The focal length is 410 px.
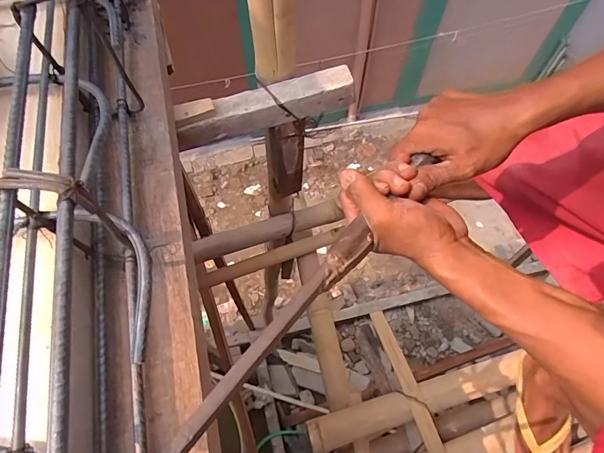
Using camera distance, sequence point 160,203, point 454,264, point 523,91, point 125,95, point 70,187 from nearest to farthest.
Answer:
point 70,187 → point 454,264 → point 523,91 → point 160,203 → point 125,95

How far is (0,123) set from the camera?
43.4 cm

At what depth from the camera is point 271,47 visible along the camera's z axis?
1.843ft

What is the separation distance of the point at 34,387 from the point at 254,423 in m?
2.353

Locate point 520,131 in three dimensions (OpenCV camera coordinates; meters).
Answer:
(0.184, -0.079, 0.343)

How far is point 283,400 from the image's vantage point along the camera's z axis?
248.3 centimetres

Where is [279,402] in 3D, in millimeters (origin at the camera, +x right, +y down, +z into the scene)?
(-136, 1073, 2485)

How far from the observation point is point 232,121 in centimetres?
60.1

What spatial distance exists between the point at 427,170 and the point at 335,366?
2.257ft

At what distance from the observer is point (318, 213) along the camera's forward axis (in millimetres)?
1009

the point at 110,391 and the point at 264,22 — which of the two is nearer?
the point at 110,391

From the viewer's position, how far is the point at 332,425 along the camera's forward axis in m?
0.734

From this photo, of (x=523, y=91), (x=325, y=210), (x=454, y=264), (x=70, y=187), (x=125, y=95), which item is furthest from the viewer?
(x=325, y=210)

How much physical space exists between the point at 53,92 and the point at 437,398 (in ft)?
2.539

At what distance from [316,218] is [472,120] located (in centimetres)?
66.5

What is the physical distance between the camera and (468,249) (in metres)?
0.326

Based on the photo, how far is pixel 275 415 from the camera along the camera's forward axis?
2446mm

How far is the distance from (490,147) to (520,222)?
33.7 cm

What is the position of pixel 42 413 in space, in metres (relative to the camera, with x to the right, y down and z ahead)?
(-0.186, 0.134, 0.292)

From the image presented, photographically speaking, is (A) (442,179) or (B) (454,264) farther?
(A) (442,179)

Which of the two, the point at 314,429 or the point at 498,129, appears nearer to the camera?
the point at 498,129

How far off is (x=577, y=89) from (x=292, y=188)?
1.815 ft

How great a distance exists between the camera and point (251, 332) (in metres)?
2.783
